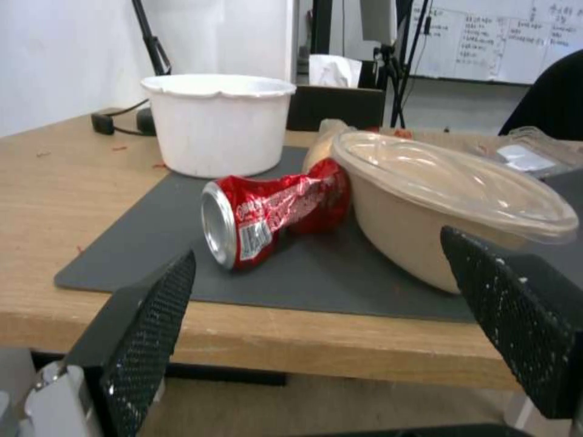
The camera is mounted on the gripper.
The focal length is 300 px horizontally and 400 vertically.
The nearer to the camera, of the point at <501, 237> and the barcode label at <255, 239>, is the point at <501, 237>.
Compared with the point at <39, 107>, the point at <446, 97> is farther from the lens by 177 cm.
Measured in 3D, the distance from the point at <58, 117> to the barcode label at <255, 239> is 87 cm.
